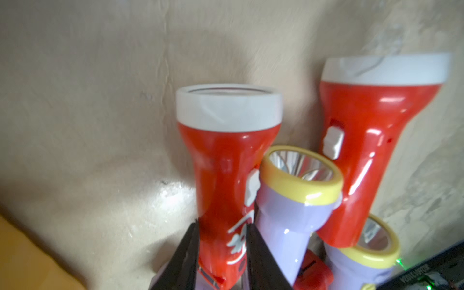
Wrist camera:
What lateral offset separates the lilac torch at (288, 208) from the gripper's fingertips?
Options: right by 0.03 m | left by 0.03 m

right by 0.03 m

To point the jaws dead-on at the red torch at (221, 176), how much should they move horizontally and vertically in the tool frame?
Options: left by 0.00 m; down by 0.04 m | left by 0.00 m; up by 0.04 m

left by 0.00 m; up by 0.04 m

Up or down, and how much, to bring the fingers in line with the lilac torch at (288, 208) in the wrist camera picture?
Options: down by 0.02 m | up by 0.02 m

up by 0.02 m

